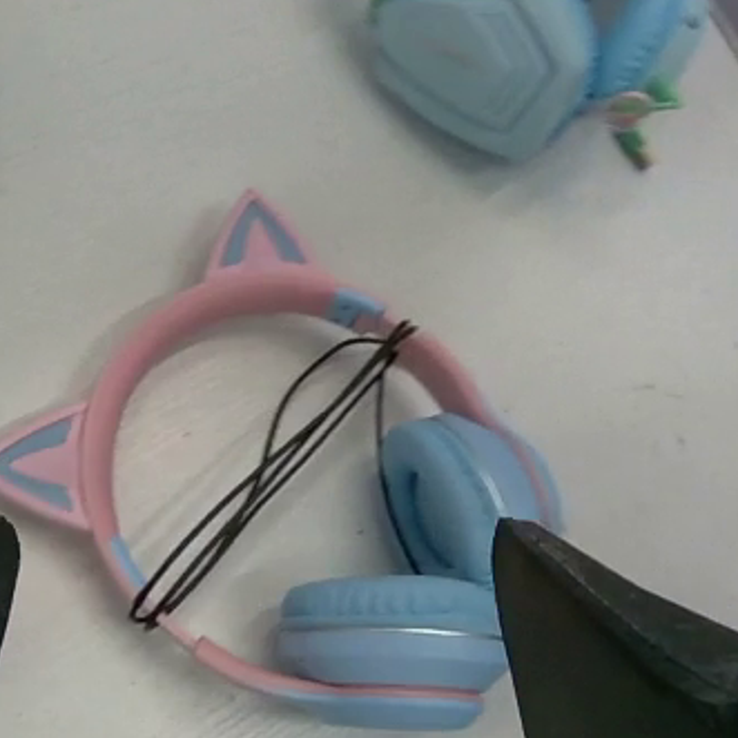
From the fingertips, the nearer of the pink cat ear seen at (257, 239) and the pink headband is the pink headband.
